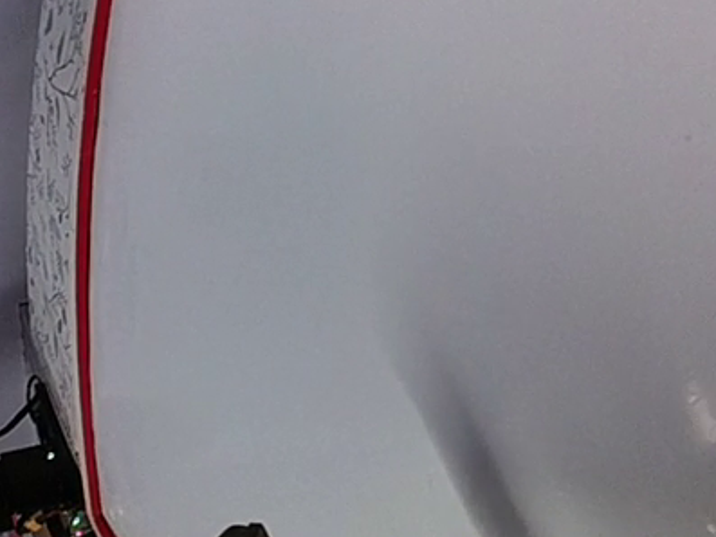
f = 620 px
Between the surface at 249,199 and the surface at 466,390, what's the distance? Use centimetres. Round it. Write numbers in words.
Nine centimetres
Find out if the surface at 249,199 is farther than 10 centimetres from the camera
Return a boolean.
True
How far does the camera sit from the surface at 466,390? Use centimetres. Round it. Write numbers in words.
Twelve centimetres
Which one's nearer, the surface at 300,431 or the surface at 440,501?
The surface at 440,501
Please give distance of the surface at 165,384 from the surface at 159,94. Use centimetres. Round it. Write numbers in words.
Twelve centimetres
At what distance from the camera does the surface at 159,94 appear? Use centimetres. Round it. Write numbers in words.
Twenty-two centimetres
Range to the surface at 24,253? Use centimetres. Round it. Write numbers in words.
Sixty-four centimetres
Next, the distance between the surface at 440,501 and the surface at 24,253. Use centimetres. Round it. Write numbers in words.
Sixty-five centimetres
